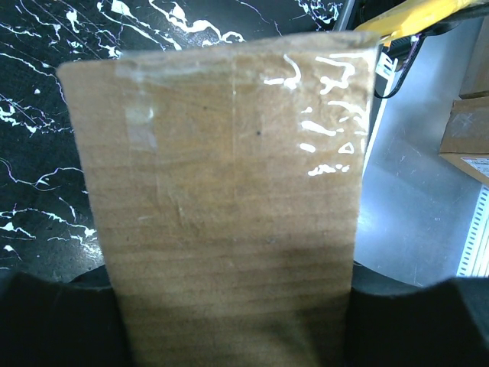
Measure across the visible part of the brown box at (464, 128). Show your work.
Actual span ≈ 13.6 cm
Endpoints: (464, 99), (464, 171)
Span in pixels = 171 - 99 = 72 px
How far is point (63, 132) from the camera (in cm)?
30.0
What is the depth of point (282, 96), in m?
0.050
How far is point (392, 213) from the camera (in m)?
0.512
